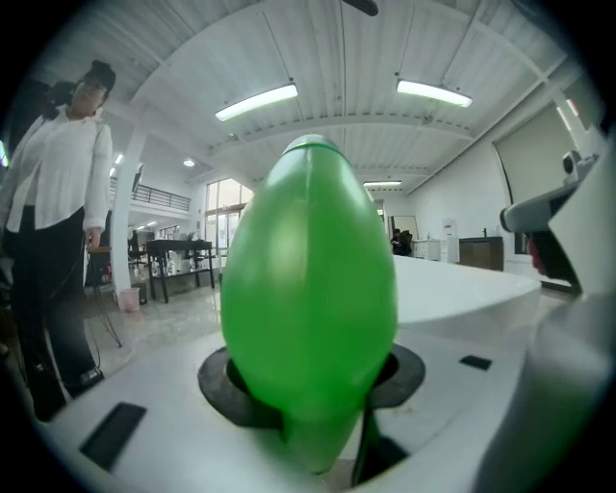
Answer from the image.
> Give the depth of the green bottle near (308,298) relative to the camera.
0.06m
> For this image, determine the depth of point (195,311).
1.39m
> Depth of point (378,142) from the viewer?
2.67m
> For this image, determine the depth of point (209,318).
1.27m
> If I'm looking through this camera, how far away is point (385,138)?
2.47m
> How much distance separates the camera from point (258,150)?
2.88m
